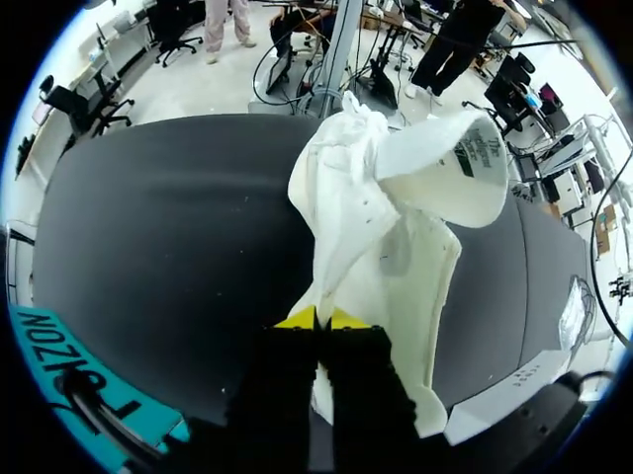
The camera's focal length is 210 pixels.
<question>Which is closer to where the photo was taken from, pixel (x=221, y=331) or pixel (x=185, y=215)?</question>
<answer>pixel (x=221, y=331)</answer>
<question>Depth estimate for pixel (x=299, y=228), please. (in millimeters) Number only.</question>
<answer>214</answer>
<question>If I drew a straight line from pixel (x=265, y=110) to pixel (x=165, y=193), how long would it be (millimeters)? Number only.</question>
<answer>797</answer>
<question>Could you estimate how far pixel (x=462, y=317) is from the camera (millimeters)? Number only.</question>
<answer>213</answer>
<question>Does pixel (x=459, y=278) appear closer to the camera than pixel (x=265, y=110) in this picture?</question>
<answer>yep</answer>
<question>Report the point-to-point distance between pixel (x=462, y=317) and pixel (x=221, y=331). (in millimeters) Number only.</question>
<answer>291</answer>
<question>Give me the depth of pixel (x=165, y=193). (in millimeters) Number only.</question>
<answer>205</answer>
